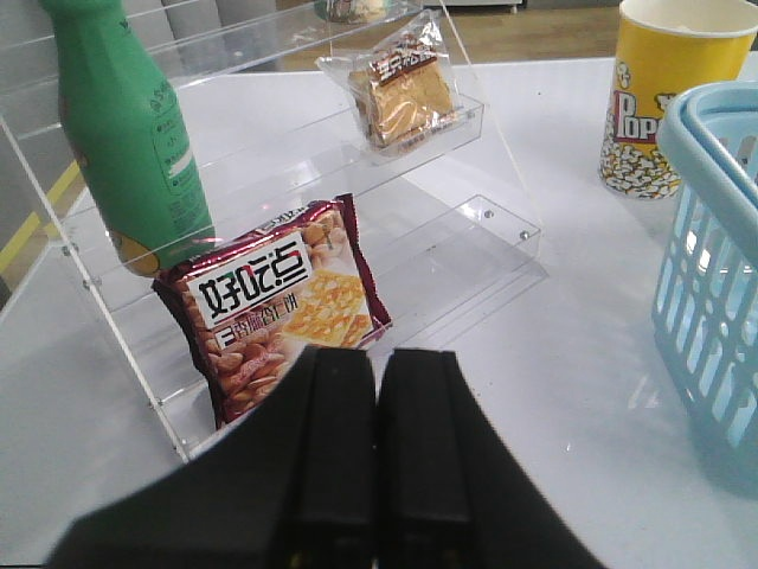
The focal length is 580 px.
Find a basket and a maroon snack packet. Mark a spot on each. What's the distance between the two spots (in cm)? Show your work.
Basket: at (711, 296), depth ~ 35.4 cm
Maroon snack packet: at (277, 313), depth ~ 38.9 cm
Difference in the image plane ~ 26.9 cm
Depth difference = 38.9 - 35.4 = 3.5 cm
Straight-line distance = sqrt(difference in the image plane**2 + depth difference**2) = sqrt(26.9**2 + 3.5**2) = 27.1 cm
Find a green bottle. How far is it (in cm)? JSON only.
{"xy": [126, 132], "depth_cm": 32.4}
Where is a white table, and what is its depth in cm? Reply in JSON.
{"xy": [567, 356], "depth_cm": 45.3}
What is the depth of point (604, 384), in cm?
43.1
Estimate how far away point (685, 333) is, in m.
0.409
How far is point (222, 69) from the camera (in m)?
0.408
